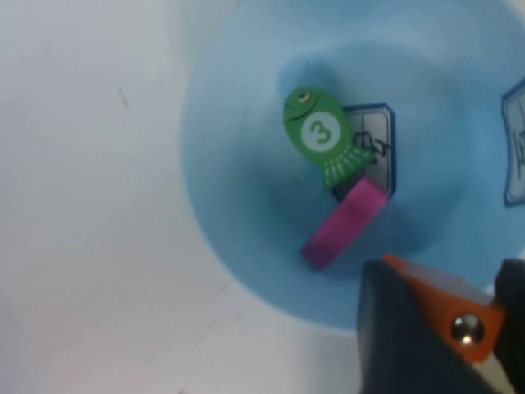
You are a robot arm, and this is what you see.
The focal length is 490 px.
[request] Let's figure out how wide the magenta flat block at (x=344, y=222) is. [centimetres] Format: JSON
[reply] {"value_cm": 1.3}
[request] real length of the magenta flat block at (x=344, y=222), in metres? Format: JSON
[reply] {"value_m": 0.040}
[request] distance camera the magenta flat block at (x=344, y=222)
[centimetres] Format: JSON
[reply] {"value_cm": 19.1}
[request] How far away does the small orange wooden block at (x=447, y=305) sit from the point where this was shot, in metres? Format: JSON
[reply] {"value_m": 0.105}
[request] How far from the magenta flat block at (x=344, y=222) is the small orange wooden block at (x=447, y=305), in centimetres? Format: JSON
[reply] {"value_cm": 8.7}
